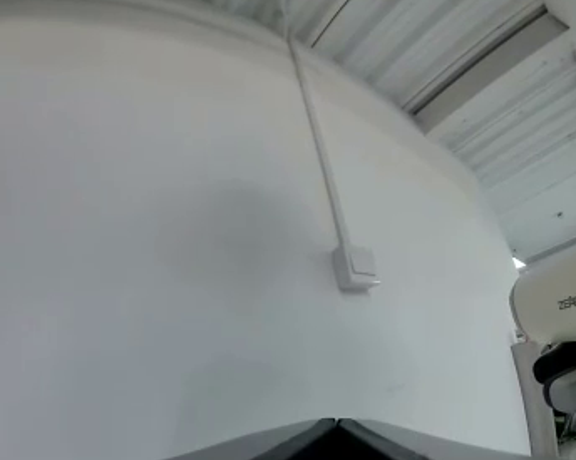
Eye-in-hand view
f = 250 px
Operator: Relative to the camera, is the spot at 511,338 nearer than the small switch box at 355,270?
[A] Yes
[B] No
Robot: [B] No
